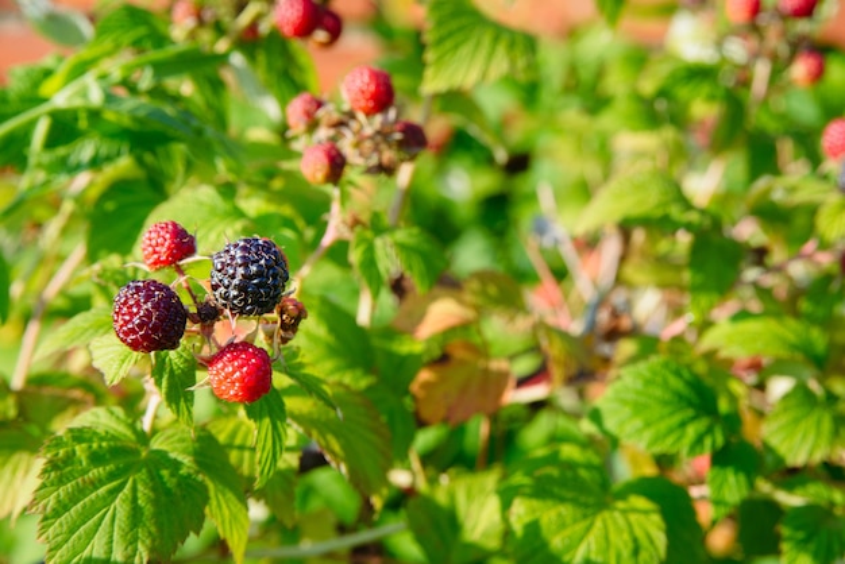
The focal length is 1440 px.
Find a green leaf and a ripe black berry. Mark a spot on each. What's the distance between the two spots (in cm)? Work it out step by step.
Green leaf: at (663, 409), depth ≈ 31.8 cm
Ripe black berry: at (249, 277), depth ≈ 24.9 cm
Offset in the image plane ≈ 8.8 cm
Depth offset = 31.8 - 24.9 = 6.9 cm
Total distance = √(offset in the image plane² + depth offset²) = √(8.8² + 6.9²) = 11.2 cm
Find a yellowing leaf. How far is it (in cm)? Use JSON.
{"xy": [462, 385], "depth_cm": 34.6}
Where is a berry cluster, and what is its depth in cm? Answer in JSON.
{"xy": [227, 296], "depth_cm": 25.1}
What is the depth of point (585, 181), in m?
0.482
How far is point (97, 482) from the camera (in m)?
0.260
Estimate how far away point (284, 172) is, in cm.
34.1
